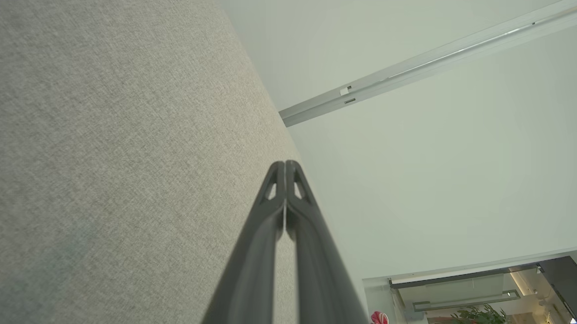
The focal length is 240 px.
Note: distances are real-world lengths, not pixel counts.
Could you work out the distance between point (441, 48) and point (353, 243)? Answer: 86.1 cm.
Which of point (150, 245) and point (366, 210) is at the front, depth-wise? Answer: Point (150, 245).
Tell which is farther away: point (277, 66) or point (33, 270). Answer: Point (277, 66).
